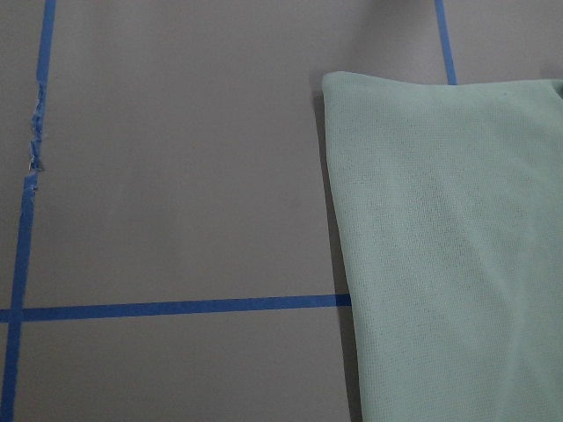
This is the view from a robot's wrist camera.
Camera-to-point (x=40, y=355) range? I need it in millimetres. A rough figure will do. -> 308 millimetres.
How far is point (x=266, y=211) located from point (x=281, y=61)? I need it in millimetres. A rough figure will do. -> 154 millimetres.
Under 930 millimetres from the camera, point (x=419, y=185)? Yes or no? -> Yes.
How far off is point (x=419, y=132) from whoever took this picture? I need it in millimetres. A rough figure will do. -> 404 millimetres.
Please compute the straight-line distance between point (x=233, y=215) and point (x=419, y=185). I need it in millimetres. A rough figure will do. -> 178 millimetres.
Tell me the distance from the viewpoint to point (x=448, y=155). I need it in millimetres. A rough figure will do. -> 402 millimetres.
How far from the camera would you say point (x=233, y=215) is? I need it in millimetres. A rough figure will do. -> 357 millimetres.
